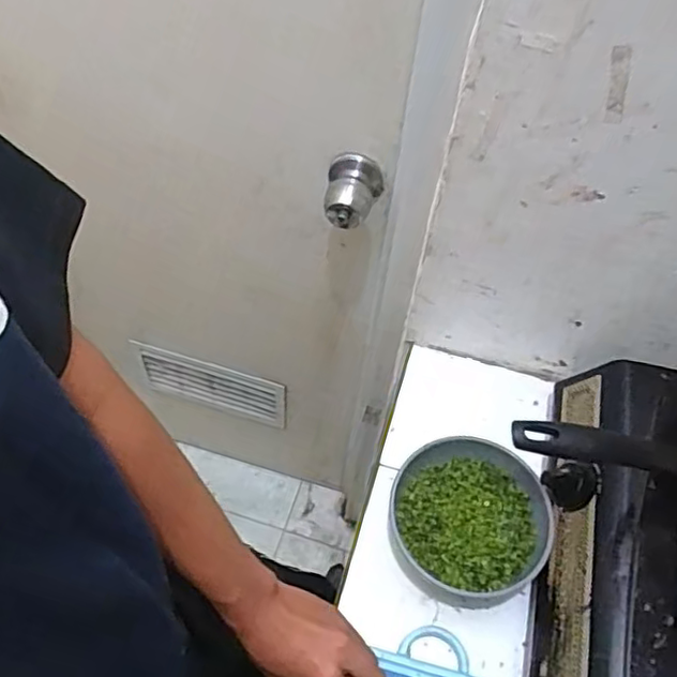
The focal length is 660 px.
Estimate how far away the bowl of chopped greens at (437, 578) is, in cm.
68.2
